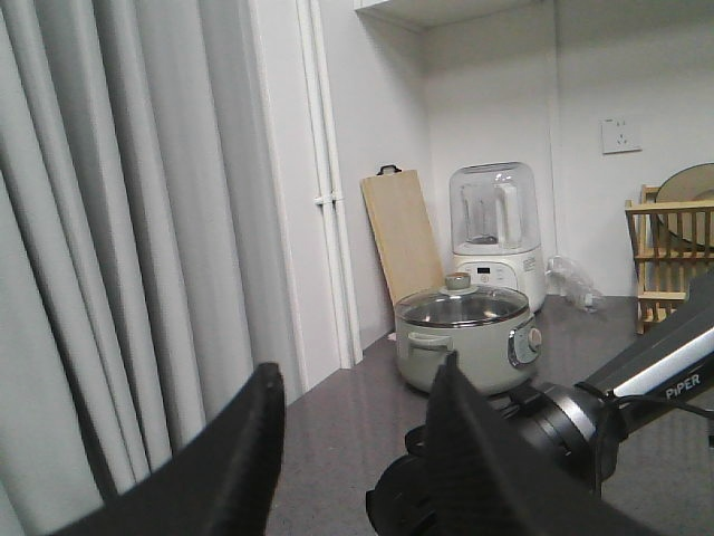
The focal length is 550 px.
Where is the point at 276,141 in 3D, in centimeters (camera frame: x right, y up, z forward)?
(-14.2, 18.3, 96.2)

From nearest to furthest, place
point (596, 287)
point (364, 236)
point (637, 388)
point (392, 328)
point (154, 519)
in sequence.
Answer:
point (154, 519)
point (637, 388)
point (364, 236)
point (392, 328)
point (596, 287)

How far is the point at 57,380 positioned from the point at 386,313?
2.500ft

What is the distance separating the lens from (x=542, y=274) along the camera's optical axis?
4.279 feet

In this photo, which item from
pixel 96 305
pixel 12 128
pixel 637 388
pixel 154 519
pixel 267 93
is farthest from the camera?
pixel 267 93

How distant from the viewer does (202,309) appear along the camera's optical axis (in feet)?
2.73

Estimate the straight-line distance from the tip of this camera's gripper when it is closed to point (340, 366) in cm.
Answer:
101.6

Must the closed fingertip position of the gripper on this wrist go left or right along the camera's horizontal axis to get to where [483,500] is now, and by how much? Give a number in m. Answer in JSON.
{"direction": "right", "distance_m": 0.019}

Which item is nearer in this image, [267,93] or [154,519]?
[154,519]

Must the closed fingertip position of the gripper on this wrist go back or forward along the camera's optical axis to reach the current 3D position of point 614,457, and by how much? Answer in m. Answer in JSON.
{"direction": "forward", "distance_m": 0.216}

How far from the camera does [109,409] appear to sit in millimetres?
680

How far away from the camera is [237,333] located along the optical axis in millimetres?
873

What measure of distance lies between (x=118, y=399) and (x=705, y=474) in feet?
2.35

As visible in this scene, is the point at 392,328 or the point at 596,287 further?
the point at 596,287

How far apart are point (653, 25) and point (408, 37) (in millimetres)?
564

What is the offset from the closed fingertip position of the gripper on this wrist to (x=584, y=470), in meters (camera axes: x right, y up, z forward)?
(0.127, -0.093, 0.194)

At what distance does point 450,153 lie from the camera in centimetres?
151.8

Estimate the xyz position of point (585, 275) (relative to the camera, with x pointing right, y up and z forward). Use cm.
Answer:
(56.9, -7.4, 138.4)

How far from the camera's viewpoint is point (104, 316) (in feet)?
2.21

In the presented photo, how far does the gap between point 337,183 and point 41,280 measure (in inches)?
22.77

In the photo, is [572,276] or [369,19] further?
[572,276]

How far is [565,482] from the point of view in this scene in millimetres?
74

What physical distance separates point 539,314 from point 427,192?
0.44 m

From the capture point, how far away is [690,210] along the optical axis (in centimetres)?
101.8

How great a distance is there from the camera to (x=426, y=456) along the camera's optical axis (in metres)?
0.12

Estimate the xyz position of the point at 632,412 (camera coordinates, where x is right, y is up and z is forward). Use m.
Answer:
(0.166, -0.101, 0.335)

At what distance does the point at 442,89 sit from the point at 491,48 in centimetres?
16.0
